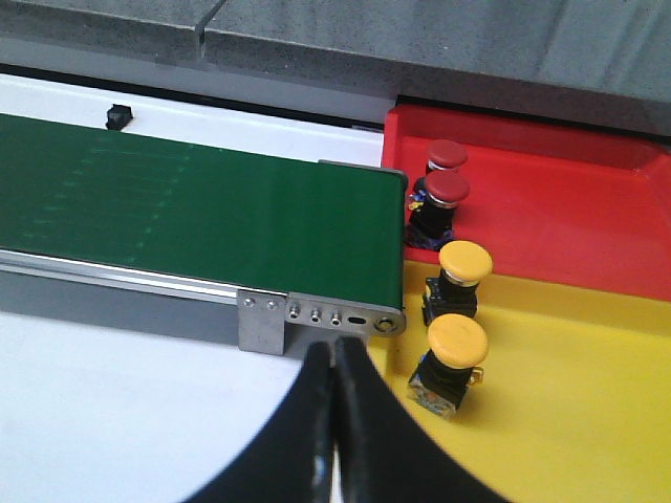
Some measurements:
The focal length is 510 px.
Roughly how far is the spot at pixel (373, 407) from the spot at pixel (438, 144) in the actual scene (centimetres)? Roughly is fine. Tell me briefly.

I get 42 centimeters.

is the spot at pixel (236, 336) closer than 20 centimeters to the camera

no

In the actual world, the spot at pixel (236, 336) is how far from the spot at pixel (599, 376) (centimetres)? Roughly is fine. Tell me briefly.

28 centimeters

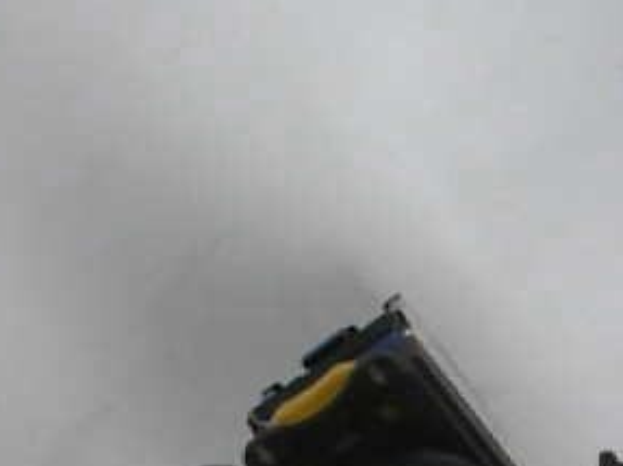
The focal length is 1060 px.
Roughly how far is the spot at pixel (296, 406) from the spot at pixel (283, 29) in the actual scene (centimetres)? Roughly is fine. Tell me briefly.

I get 12 centimeters.

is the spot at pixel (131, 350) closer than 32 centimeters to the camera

yes

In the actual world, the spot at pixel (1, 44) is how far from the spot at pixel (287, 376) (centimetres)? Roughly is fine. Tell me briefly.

9 centimeters

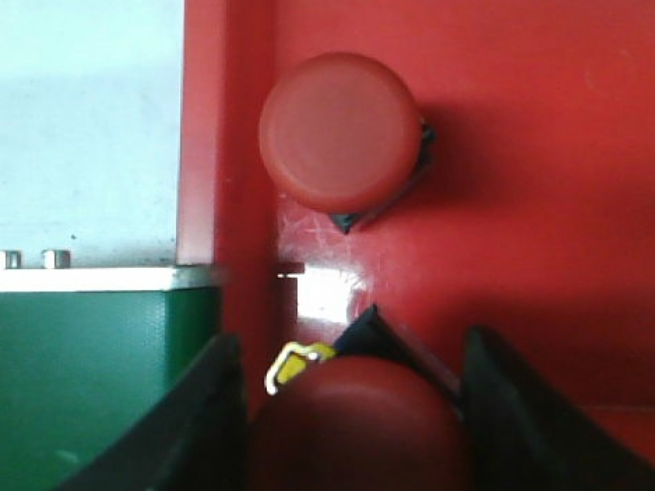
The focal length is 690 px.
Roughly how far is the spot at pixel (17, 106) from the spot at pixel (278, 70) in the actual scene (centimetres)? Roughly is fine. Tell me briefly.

I get 10 centimeters.

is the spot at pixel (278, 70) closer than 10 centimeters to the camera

no

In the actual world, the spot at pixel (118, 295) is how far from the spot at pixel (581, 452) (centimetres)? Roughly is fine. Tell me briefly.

13 centimeters

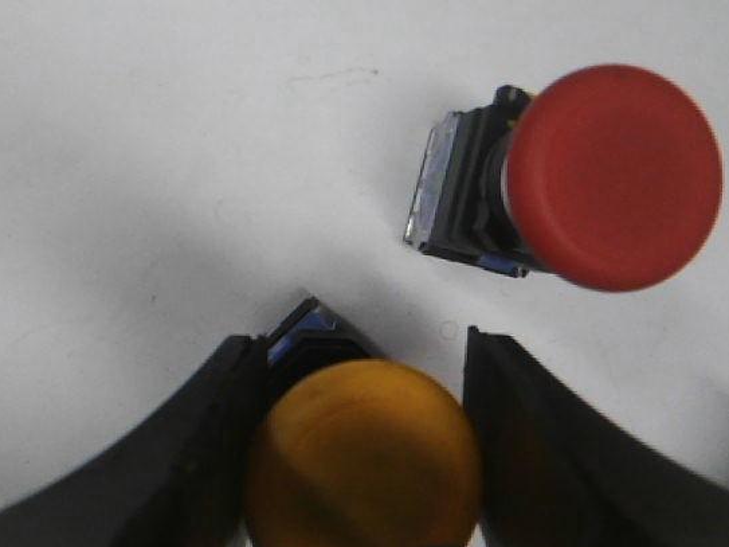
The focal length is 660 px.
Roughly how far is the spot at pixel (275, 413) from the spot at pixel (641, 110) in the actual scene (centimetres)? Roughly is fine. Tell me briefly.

I get 8 centimeters.

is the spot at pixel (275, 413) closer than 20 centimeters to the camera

yes

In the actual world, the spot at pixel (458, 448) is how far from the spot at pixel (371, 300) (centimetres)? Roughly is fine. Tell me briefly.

8 centimeters

